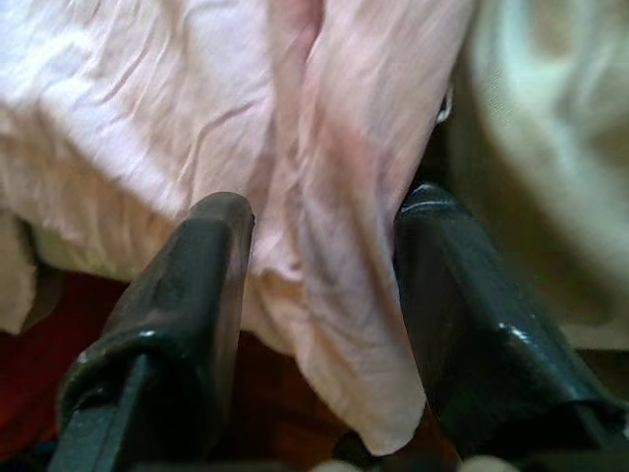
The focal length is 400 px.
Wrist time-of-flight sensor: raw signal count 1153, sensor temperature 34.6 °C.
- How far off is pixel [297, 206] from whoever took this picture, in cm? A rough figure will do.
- 10 cm
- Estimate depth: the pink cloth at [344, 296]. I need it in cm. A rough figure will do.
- 11 cm
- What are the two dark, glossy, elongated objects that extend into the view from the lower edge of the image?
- They are the two fingers of the gripper.
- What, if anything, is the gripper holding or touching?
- A pale pink cloth
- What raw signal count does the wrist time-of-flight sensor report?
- The sensor reports a raw signal count of 1153.
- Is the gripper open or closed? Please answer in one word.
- Open
